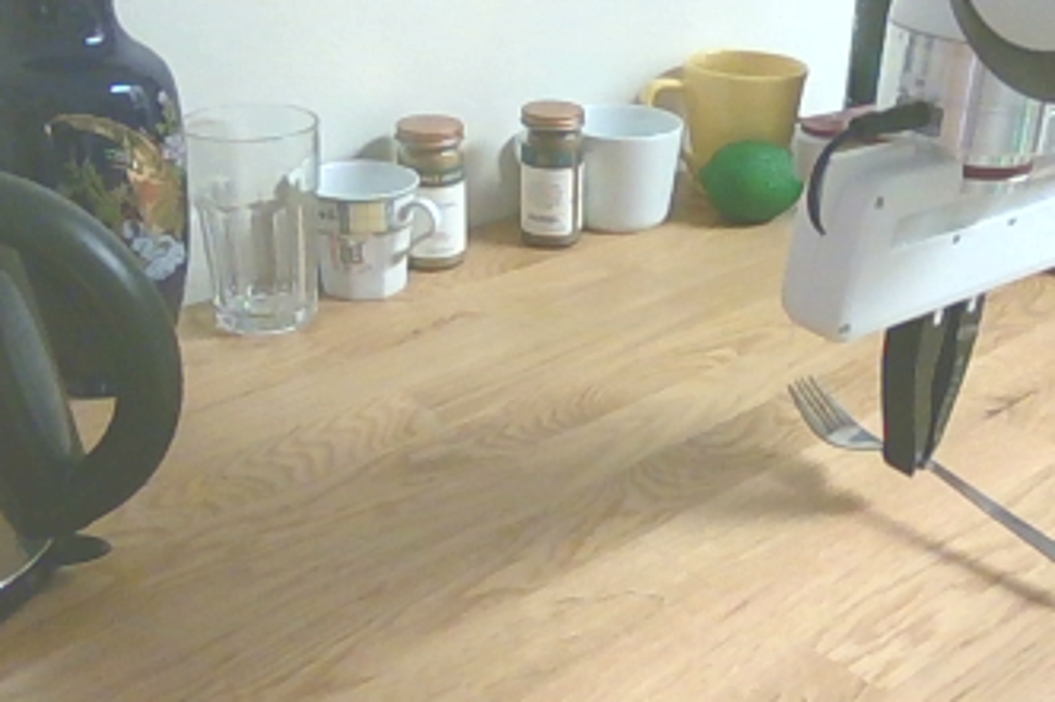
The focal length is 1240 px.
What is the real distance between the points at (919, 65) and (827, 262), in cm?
9.4
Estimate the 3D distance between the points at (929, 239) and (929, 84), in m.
0.068
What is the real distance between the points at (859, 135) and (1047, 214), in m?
0.148
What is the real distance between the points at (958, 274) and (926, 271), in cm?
2.6
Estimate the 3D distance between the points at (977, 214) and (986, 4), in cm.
17.6
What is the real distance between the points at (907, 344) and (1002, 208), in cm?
7.8
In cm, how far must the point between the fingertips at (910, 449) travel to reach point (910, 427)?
2.4
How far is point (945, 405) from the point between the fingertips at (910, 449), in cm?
3.2
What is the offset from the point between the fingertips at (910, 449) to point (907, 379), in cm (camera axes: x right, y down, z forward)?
-0.9, -3.8, -3.1
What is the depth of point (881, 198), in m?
0.514
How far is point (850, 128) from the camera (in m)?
0.509
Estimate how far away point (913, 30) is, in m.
0.537
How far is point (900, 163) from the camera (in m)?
0.518
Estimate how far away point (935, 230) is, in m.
0.550
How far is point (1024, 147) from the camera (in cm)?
53.1
